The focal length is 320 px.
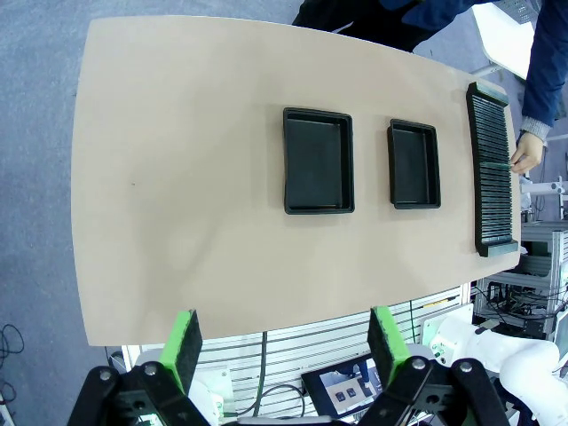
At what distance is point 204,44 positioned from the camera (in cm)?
51.4

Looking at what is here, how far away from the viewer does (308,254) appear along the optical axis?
1.944 ft

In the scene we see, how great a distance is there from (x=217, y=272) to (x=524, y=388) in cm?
71.9

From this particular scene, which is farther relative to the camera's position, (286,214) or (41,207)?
(41,207)

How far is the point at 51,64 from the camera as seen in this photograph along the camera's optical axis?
1.096 metres

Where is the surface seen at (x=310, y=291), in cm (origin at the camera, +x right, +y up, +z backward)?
(5.0, -14.0, -59.5)

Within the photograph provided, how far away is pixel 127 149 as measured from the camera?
47.7 cm

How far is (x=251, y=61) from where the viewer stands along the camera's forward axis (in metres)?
0.546

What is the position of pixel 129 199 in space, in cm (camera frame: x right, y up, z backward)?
(-25.3, 3.0, -48.1)

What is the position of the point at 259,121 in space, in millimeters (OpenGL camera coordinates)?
(-44, 173, -554)

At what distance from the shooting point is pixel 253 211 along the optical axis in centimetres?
55.4

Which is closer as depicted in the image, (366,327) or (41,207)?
(366,327)

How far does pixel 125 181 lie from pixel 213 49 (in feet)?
0.931

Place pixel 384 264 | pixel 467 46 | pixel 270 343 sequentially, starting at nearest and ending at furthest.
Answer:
pixel 384 264 → pixel 270 343 → pixel 467 46

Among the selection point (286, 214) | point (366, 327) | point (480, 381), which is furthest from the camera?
point (366, 327)

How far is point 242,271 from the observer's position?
1.803 ft

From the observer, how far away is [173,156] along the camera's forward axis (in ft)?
1.656

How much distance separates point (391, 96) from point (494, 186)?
1.347 ft

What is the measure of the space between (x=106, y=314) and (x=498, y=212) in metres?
0.975

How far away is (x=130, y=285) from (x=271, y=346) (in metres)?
0.377

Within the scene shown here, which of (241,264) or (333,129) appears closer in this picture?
(241,264)

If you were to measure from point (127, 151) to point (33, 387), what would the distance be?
1.526 metres

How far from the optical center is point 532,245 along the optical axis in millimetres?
1708
